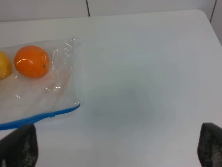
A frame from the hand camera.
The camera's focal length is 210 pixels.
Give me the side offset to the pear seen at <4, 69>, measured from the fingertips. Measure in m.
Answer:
0.236 left
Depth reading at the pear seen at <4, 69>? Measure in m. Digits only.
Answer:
0.483
